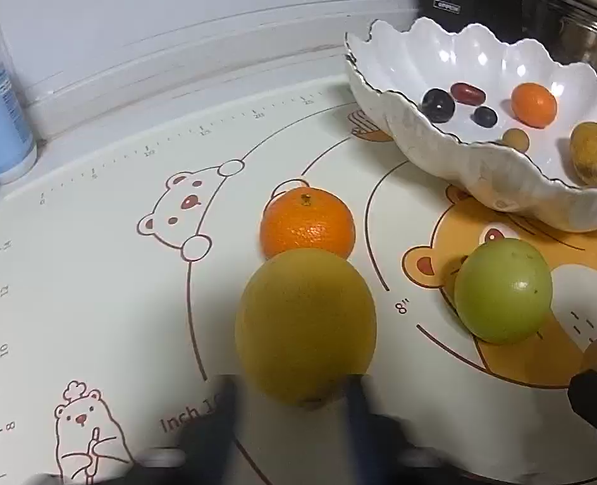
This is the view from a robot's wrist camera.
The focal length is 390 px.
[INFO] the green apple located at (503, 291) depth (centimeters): 15
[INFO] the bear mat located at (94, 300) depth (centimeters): 19
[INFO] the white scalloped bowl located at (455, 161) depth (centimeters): 19
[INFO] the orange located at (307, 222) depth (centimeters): 18
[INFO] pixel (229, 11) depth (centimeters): 38
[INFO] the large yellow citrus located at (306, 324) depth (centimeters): 12
